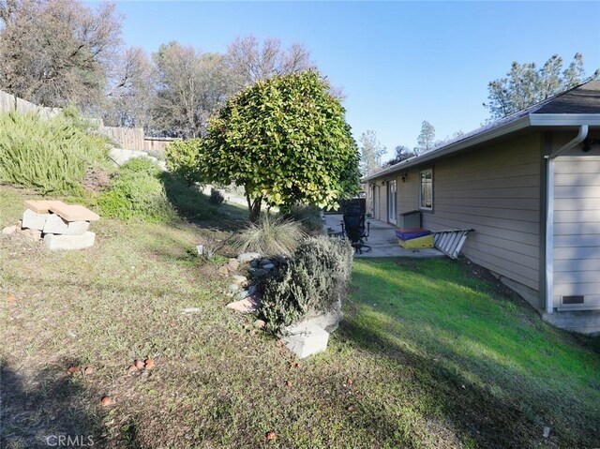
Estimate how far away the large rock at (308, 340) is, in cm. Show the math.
Edges: (280, 339), (328, 339)
Real span ~ 40.5 cm
Span in pixels = 328 - 280 = 48 px
Focal length ~ 320 px
Distance from the camera = focal length * real span / span in pixels = 320 * 40.5 / 48 = 270.0 cm
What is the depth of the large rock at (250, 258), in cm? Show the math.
Edges: (237, 260), (260, 255)
Real span ~ 33.3 cm
Span in pixels = sqrt((260 - 237)**2 + (260 - 255)**2) = 24 px
Distance from the camera = focal length * real span / span in pixels = 320 * 33.3 / 24 = 444.0 cm
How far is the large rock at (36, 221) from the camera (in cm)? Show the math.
Edges: (22, 217), (45, 222)
Real span ~ 30.4 cm
Span in pixels = sqrt((45 - 22)**2 + (222 - 217)**2) = 24 px
Distance from the camera = focal length * real span / span in pixels = 320 * 30.4 / 24 = 405.3 cm
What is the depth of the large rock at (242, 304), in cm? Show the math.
Edges: (228, 308), (258, 299)
Real span ~ 31.3 cm
Span in pixels = sqrt((258 - 228)**2 + (308 - 299)**2) = 31 px
Distance from the camera = focal length * real span / span in pixels = 320 * 31.3 / 31 = 323.1 cm
